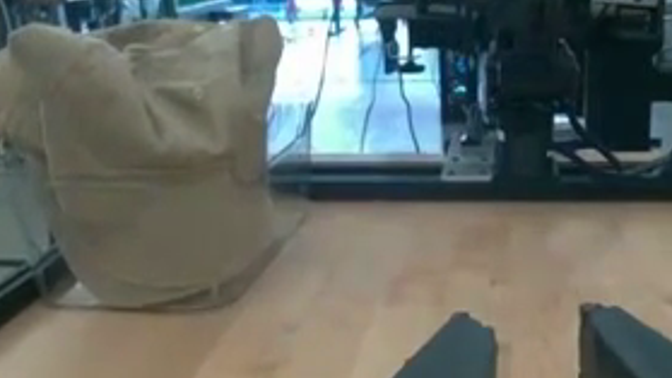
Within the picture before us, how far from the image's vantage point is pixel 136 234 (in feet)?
1.84

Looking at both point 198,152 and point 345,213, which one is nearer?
point 198,152

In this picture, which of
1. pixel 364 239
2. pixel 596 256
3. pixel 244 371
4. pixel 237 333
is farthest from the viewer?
pixel 364 239

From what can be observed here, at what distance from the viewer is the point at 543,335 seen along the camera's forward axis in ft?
1.61

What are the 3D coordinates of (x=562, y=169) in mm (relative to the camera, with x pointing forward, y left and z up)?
(759, -227, 19)

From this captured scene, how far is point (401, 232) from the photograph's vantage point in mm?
688

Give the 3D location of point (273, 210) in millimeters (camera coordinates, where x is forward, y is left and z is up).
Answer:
(667, 49, -18)

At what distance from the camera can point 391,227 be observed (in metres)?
0.70

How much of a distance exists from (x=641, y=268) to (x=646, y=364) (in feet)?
1.76

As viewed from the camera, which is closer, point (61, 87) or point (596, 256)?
point (61, 87)

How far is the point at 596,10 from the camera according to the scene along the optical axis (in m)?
0.56

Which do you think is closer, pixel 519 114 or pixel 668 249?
pixel 668 249

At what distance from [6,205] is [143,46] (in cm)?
341.6

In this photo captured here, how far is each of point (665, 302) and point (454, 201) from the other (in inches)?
10.73

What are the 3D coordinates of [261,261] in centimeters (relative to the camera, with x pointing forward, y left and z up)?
(65.2, 5.8, -5.9)

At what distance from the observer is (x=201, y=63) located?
0.57 meters

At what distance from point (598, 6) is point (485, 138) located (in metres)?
0.33

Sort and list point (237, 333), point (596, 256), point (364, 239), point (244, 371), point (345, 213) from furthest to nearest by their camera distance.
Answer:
point (345, 213)
point (364, 239)
point (596, 256)
point (237, 333)
point (244, 371)

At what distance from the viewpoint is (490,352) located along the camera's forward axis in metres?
0.09

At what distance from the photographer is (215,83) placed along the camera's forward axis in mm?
560

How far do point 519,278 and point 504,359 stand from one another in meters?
0.12

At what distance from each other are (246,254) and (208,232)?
0.04 meters

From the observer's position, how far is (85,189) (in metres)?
0.55
